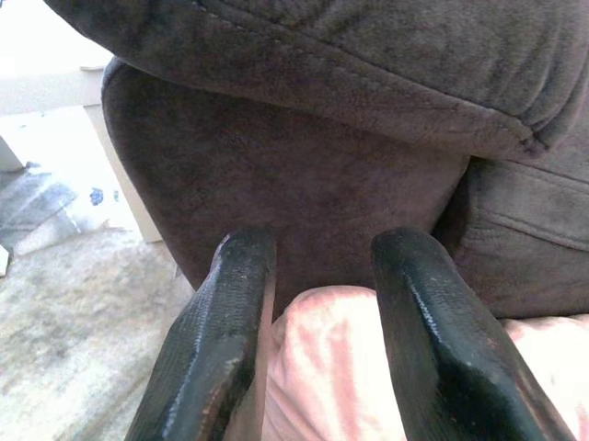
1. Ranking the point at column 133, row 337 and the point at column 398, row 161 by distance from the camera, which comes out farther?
the point at column 133, row 337
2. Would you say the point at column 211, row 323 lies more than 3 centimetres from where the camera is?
yes
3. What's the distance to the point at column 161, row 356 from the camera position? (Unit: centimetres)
5.9 centimetres
